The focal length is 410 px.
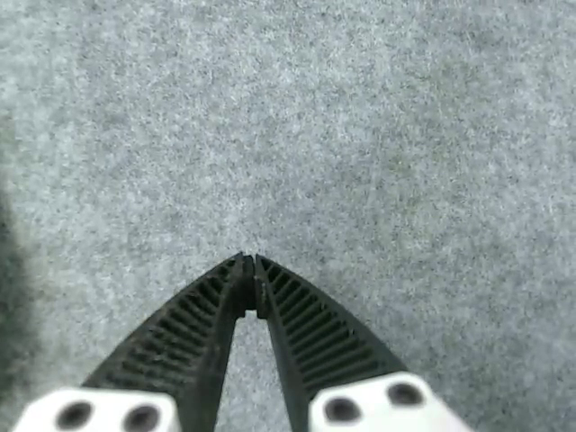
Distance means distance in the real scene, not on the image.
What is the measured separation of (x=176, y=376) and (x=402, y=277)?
10.6 cm

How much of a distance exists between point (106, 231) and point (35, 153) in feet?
0.134

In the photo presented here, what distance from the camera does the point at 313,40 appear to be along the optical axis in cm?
17.1

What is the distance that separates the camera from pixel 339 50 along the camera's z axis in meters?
0.171

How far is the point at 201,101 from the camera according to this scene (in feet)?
0.538

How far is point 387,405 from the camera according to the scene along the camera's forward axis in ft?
0.240

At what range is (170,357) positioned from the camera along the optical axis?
89mm

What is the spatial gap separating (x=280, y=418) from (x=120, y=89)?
0.141 meters

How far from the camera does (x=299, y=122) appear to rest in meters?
0.166

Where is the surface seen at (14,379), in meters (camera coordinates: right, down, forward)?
(-0.097, 0.061, 0.147)

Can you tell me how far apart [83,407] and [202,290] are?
45 millimetres

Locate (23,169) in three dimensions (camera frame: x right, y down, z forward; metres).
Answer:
(-0.099, -0.015, 0.156)

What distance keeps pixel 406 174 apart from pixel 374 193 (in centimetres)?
1.6

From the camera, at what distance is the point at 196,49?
0.544 feet

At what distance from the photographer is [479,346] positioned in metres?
0.164

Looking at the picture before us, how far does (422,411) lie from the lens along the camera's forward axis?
0.072m

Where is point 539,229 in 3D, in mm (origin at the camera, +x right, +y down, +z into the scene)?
(106, 8, 170)

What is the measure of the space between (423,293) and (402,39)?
10.7 cm
